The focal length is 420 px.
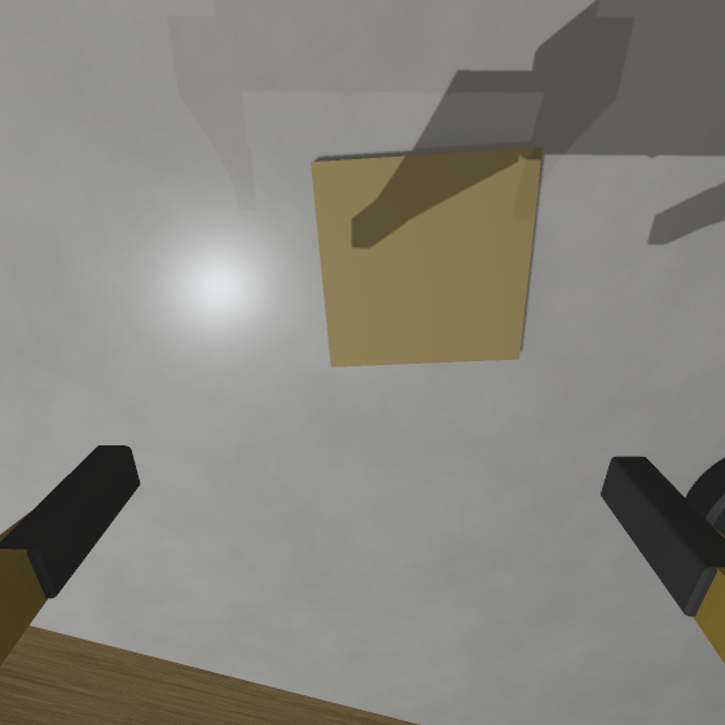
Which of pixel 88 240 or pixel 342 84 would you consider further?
pixel 88 240

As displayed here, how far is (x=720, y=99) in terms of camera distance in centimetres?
17.0

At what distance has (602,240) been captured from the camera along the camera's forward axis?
0.637 feet

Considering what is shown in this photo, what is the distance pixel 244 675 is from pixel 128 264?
1.098 ft

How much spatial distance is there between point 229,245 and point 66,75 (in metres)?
0.089

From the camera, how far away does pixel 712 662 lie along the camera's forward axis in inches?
12.77

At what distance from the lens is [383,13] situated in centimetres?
16.1

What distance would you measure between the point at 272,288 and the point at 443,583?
0.232m

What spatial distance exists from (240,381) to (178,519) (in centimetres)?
11.5

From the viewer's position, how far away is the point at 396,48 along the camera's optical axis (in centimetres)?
16.5

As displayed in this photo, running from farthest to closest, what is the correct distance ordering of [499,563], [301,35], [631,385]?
[499,563] > [631,385] > [301,35]

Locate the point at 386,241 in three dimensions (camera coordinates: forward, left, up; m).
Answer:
(0.190, -0.011, 0.055)

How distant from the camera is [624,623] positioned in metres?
0.307

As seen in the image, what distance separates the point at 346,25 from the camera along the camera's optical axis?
0.533 feet

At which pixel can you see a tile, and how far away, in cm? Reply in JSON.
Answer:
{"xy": [426, 255], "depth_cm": 19.2}

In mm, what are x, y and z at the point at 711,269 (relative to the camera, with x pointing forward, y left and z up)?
(199, -165, 44)

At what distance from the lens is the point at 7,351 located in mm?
225

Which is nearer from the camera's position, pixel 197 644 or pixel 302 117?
pixel 302 117
